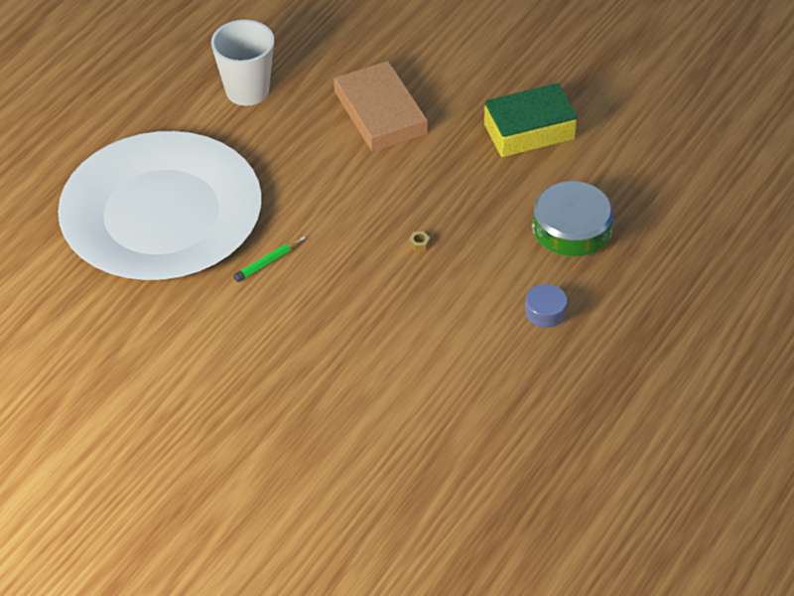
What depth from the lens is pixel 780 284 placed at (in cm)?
191.3

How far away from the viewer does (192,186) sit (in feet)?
6.584

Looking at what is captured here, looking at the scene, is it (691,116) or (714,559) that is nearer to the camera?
(714,559)

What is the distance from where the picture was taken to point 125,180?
2.013m

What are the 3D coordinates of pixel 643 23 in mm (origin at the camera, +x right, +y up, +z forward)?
(293, 327, 2177)

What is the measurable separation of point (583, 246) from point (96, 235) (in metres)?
0.517

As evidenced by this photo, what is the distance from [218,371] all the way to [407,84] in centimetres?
45.8

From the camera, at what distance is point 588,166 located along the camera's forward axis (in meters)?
2.026

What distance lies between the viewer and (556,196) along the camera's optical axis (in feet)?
6.395

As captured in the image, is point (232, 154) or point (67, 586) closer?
point (67, 586)

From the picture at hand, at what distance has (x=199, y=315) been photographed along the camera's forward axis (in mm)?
1894

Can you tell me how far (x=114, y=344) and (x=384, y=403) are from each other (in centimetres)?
28.7

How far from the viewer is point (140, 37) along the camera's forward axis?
2170 mm

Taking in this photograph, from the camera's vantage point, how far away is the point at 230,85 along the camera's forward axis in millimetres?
2070

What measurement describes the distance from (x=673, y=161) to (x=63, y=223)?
0.672 metres

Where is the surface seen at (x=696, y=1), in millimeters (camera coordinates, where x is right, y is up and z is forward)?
(360, 356, 2201)
